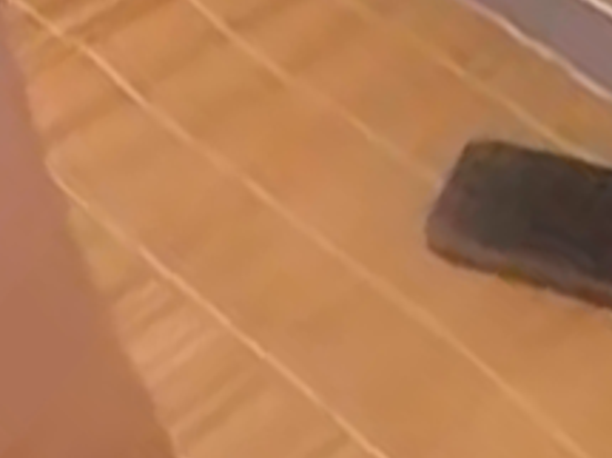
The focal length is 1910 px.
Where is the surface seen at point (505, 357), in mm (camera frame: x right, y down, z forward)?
(84, 54, 815)

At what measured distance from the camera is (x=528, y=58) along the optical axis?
0.932m

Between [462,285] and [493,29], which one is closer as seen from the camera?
[462,285]

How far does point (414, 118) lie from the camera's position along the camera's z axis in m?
0.917

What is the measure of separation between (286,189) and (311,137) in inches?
1.53

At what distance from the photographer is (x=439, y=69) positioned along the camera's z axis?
94.4cm

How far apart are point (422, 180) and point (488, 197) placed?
0.133 ft

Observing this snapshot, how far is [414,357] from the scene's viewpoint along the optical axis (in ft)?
2.655

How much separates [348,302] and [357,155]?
0.099 metres

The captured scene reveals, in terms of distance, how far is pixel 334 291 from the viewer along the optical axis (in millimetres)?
834

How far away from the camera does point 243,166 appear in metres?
0.885

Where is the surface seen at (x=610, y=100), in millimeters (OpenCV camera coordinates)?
(143, -61, 907)

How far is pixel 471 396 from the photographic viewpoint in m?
0.797

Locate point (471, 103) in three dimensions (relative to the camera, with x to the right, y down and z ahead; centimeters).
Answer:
(7.9, -6.0, 92.3)

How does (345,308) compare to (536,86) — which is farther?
(536,86)

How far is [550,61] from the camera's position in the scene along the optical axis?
36.45 inches

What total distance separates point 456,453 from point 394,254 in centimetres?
12.1

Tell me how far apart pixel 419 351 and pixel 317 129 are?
149 millimetres

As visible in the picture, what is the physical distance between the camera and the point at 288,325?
32.01 inches

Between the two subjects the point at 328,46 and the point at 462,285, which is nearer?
the point at 462,285

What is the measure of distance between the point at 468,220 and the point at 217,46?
17.0 centimetres
